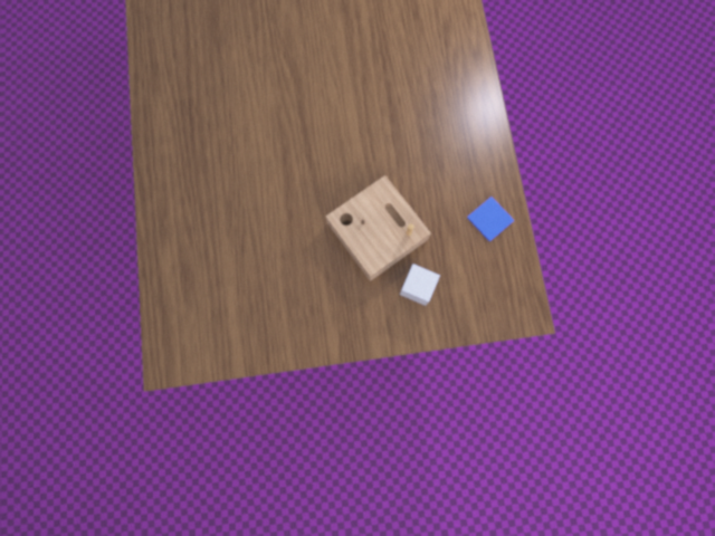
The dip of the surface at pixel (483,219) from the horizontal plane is 0°.
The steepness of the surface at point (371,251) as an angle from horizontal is 0°.
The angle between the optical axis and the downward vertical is 12°.
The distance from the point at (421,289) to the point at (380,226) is 5.6 inches.
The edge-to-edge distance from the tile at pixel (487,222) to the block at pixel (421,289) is 5.1 inches.
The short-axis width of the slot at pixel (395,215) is 0.6 inches.
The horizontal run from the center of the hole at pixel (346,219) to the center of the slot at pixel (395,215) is 3.6 inches.
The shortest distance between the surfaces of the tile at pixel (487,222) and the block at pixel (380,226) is 3.5 inches.
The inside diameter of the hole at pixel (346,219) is 1.0 inches.
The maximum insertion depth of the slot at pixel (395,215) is 0.7 inches.
